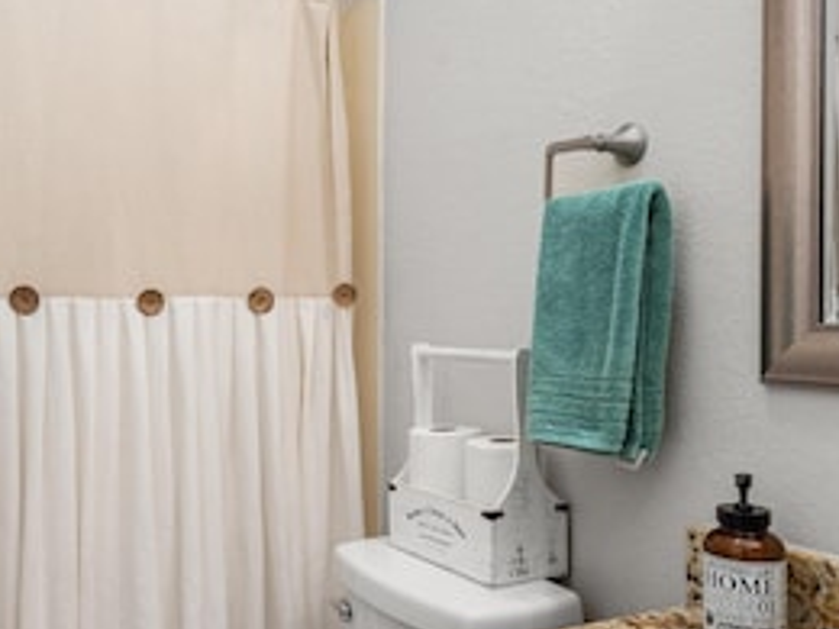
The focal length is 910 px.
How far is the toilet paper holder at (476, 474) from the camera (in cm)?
130.9
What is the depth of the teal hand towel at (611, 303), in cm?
113.6
